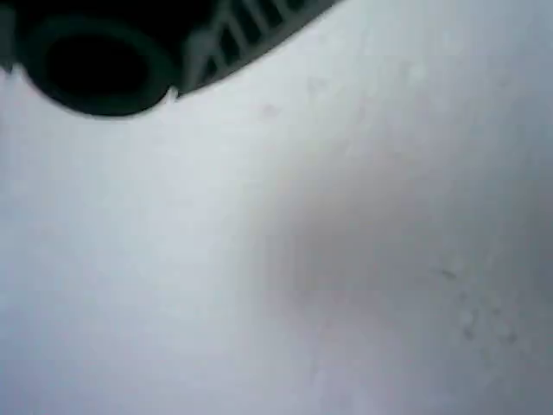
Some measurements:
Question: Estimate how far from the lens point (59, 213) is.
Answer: Point (59, 213) sits about 19.7 cm away.

